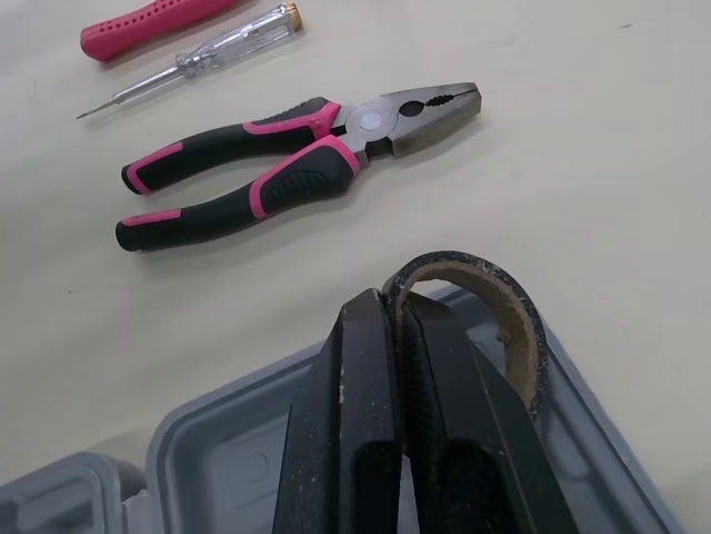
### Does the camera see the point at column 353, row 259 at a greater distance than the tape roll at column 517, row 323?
yes

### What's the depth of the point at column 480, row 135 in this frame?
The camera sees the point at column 480, row 135 at a depth of 17.9 cm.

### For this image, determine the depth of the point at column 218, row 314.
From the viewpoint of this photo, the point at column 218, row 314 is 16.7 cm away.

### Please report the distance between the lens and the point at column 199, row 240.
The z-distance from the camera to the point at column 199, row 240 is 17.7 cm.

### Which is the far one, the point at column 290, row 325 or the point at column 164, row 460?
Ranking the point at column 290, row 325 and the point at column 164, row 460 by depth, the farther comes out as the point at column 290, row 325.

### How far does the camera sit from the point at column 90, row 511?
The range from the camera to the point at column 90, row 511 is 12.8 cm.

